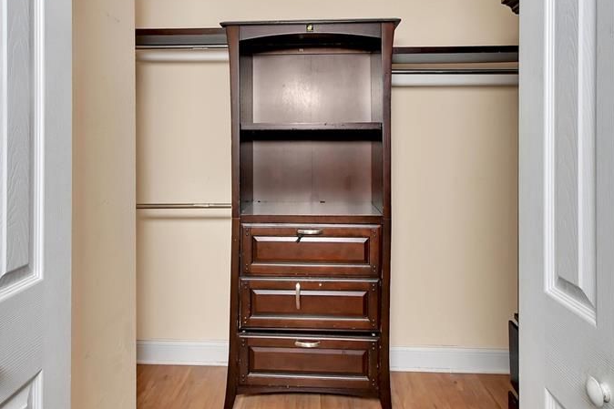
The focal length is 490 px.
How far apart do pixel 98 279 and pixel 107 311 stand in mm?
151

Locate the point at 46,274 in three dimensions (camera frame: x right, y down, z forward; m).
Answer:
(-0.48, 0.13, 0.92)

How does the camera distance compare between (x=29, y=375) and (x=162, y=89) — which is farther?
(x=162, y=89)

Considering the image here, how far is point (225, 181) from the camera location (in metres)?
2.71

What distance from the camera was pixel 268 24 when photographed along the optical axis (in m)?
2.10

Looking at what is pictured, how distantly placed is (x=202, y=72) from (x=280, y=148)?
609 mm

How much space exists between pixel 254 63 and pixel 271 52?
110mm

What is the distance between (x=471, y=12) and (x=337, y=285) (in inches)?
63.8

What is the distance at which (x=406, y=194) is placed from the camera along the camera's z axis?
267 centimetres

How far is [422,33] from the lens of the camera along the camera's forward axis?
2.58 m

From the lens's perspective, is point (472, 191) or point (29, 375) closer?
point (29, 375)

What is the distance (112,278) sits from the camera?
5.71 feet

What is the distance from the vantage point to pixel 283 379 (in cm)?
226

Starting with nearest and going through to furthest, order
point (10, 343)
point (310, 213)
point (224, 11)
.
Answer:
point (10, 343) < point (310, 213) < point (224, 11)

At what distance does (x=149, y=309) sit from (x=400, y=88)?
1849 mm

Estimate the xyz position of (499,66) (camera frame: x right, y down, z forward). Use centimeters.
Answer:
(103, -74, 258)

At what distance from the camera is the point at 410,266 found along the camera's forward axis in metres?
2.71

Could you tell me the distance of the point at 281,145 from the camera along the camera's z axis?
262cm

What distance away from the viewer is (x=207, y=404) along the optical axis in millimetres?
2379

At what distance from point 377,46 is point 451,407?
178cm

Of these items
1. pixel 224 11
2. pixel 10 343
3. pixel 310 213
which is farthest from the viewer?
pixel 224 11

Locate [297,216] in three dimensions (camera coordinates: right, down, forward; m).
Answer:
(-0.04, 0.05, 2.19)

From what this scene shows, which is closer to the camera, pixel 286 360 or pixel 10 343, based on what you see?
pixel 10 343
